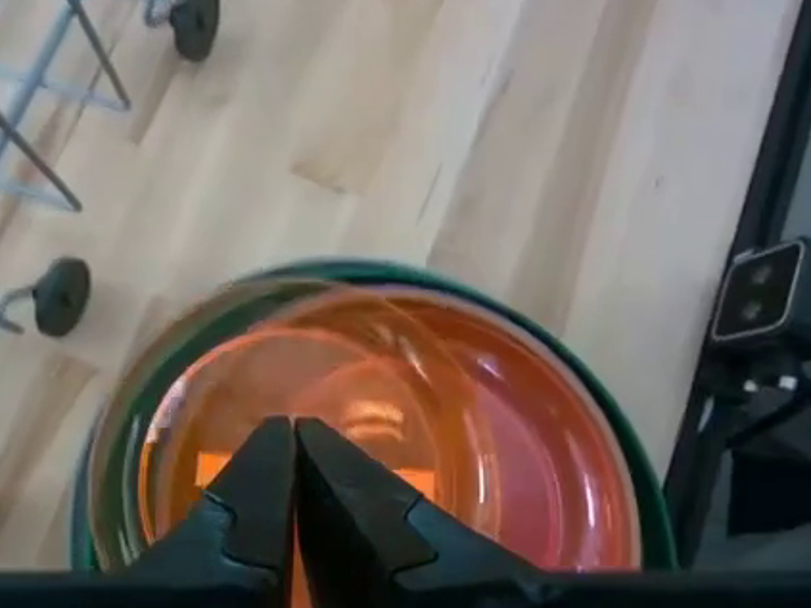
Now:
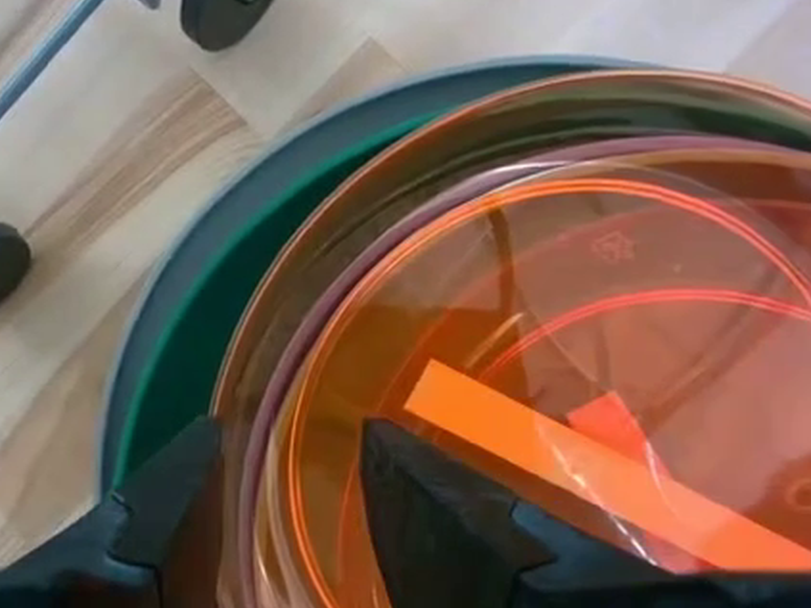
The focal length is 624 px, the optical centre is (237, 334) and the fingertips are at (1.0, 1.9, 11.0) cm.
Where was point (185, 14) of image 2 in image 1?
[39, 324]
